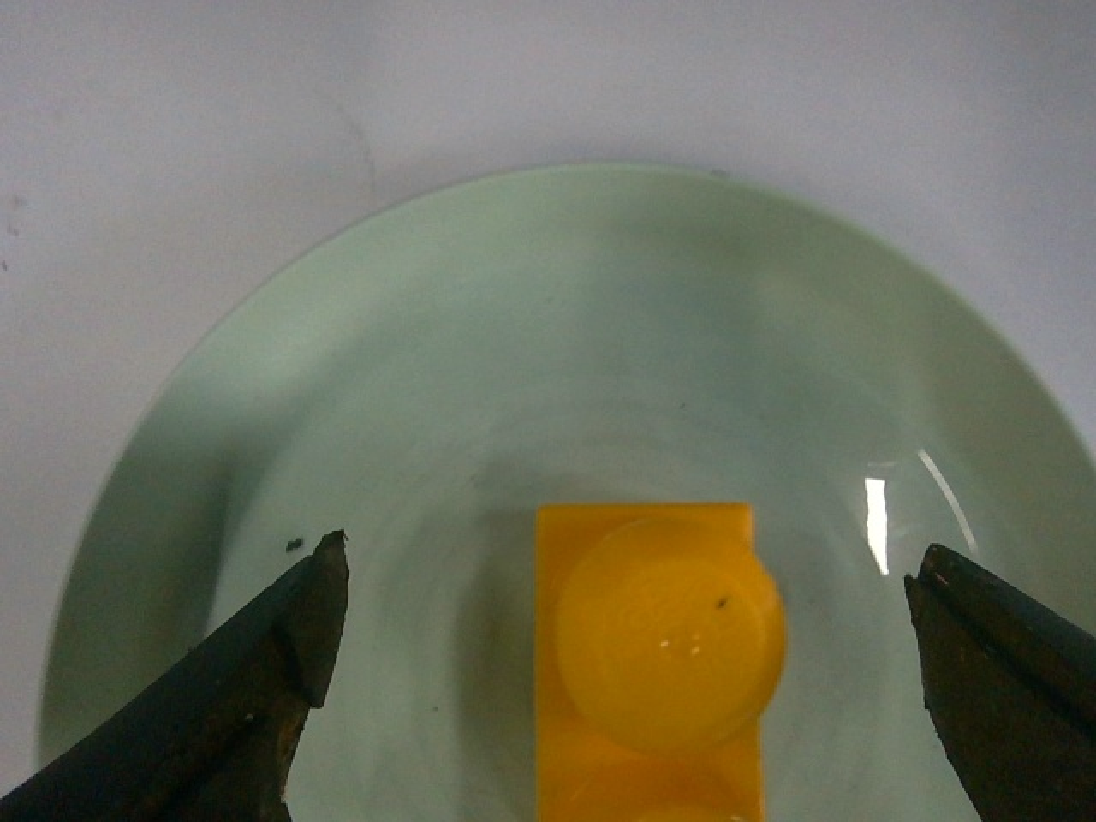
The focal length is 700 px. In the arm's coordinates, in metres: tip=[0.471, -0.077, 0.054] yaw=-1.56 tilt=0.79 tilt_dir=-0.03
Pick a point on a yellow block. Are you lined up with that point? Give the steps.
Yellow block: at (660, 651)
Going straight down, the gripper lands at: (623, 584)
Error right in the picture ≈ 0.002 m
Error up in the picture ≈ -0.008 m
Picture right, in the arm's axes = (cos(yaw), sin(yaw)) = (cos(-1.56), sin(-1.56)) = (0.011, -1.000)
Picture up, in the arm's axes = (-sin(yaw), cos(yaw)) = (1.000, 0.011)
Move = error right * picture right + error up * picture up = 0.002 * (0.011, -1.000) + (-0.008) * (1.000, 0.011) = (-0.008, -0.002) m
Goal = tip + move = (0.471, -0.077) + (-0.008, -0.002) = (0.463, -0.079) m
Distance to move = sqrt((-0.008)^2 + (-0.002)^2) = 0.008 m
Lined up (within 0.02 m)? 0.008 < 0.02, so yes
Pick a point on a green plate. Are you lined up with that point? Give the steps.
Green plate: at (516, 291)
Going straight down, the gripper lands at: (623, 584)
Error right in the picture ≈ -0.015 m
Error up in the picture ≈ 0.056 m
Picture right, in the arm's axes = (cos(yaw), sin(yaw)) = (cos(-1.56), sin(-1.56)) = (0.011, -1.000)
Picture up, in the arm's axes = (-sin(yaw), cos(yaw)) = (1.000, 0.011)
Move = error right * picture right + error up * picture up = -0.015 * (0.011, -1.000) + 0.056 * (1.000, 0.011) = (0.056, 0.016) m
Goal = tip + move = (0.471, -0.077) + (0.056, 0.016) = (0.527, -0.061) m
Distance to move = sqrt(0.056^2 + 0.016^2) = 0.058 m
Lined up (within 0.02 m)? 0.058 >= 0.02, so no
